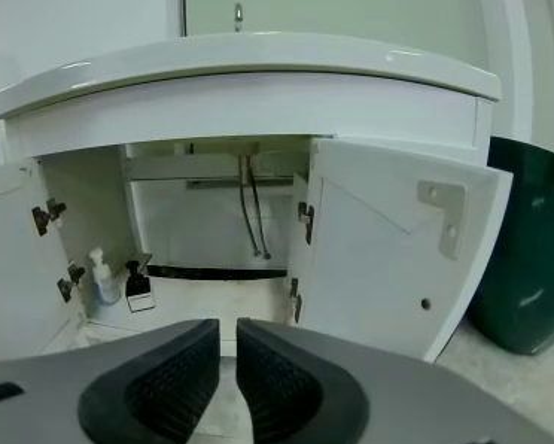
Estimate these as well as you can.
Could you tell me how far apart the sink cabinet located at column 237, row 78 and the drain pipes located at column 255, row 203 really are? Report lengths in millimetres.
547
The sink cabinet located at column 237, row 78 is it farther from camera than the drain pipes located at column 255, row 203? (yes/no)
no
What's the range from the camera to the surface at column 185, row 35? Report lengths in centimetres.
71.4
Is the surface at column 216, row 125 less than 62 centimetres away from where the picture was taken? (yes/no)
yes
